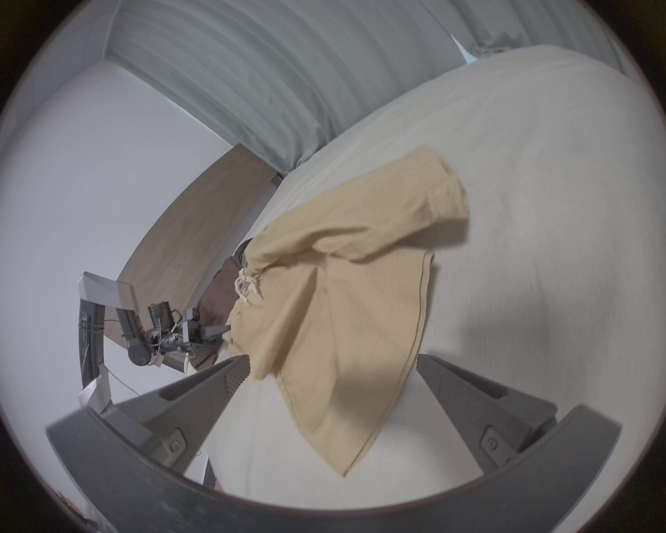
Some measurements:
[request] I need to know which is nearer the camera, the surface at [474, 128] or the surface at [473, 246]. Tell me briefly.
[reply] the surface at [473, 246]
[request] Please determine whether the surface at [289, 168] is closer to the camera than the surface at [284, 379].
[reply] no
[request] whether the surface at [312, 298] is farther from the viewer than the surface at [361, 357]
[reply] yes
